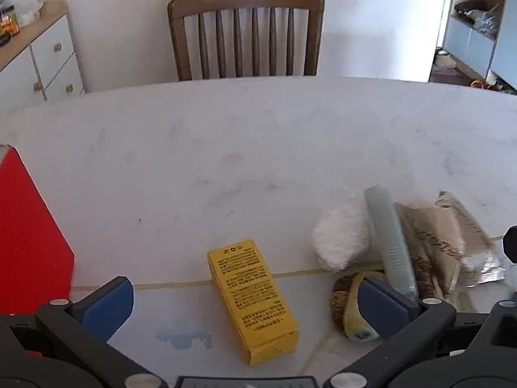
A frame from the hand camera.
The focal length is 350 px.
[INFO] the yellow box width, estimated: 1.2 in.
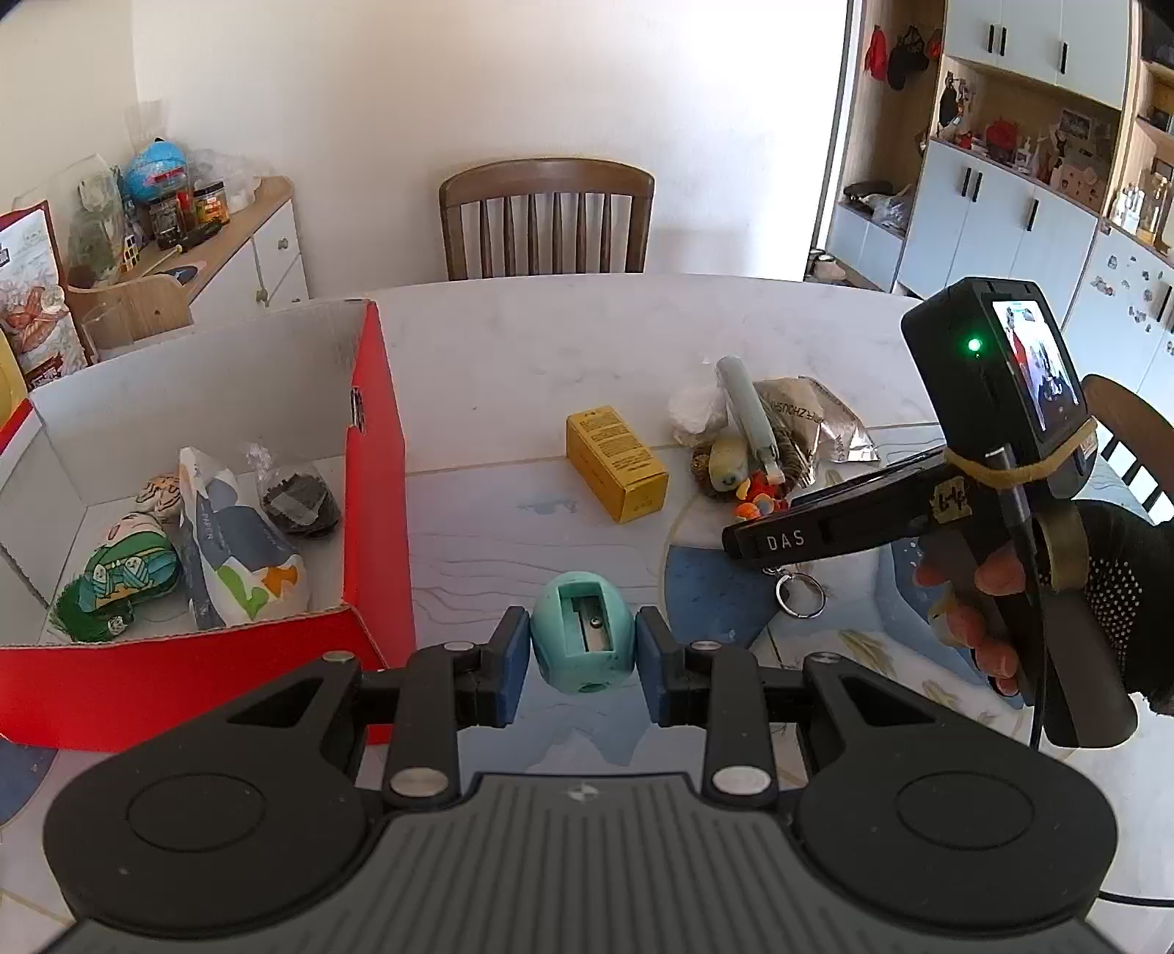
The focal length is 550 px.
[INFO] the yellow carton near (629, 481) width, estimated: 1.6 in.
